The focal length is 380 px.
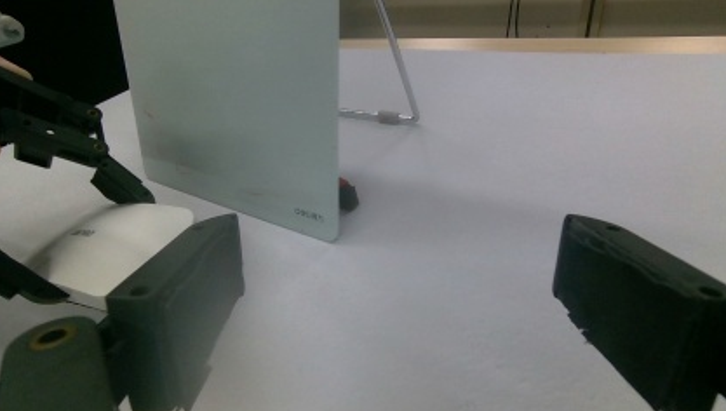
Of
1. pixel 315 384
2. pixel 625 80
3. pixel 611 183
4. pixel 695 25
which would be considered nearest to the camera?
pixel 315 384

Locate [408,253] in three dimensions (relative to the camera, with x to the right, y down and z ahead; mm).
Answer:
(24, 26, 205)

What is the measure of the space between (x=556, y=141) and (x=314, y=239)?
0.18m

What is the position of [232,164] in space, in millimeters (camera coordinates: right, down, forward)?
(-87, -27, 253)

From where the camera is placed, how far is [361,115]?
0.34 meters

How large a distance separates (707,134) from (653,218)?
0.320ft

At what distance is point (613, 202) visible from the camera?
0.681 ft

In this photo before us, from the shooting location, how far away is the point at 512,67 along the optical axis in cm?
36.5

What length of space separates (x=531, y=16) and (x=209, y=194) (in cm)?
166.5

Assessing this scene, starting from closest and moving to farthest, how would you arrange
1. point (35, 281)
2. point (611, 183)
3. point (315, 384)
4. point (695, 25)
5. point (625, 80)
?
point (315, 384) → point (35, 281) → point (611, 183) → point (625, 80) → point (695, 25)

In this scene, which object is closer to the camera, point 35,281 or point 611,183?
point 35,281

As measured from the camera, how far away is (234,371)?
0.17 metres

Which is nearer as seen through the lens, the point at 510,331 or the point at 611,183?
the point at 510,331

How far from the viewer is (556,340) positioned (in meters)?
0.15

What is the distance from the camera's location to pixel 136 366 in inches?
2.46

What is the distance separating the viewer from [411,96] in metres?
0.29

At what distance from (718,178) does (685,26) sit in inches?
62.30

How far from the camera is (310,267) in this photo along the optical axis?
8.25 inches

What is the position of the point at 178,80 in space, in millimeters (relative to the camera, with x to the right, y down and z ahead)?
(-127, -86, 260)

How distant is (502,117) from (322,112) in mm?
167

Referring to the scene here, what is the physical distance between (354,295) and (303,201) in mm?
67

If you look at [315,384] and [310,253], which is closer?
[315,384]

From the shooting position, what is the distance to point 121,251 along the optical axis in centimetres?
18.4
